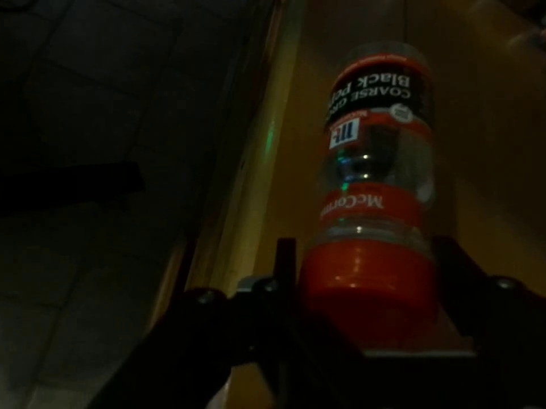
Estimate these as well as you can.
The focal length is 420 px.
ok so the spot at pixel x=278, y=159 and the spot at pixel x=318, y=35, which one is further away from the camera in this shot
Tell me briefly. The spot at pixel x=318, y=35, I'd say.
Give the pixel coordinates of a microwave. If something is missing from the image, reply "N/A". N/A
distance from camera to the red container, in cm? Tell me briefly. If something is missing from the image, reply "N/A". Roughly 15.0 cm.
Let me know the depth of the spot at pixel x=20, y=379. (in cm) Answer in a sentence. The spot at pixel x=20, y=379 sits about 83.7 cm away.
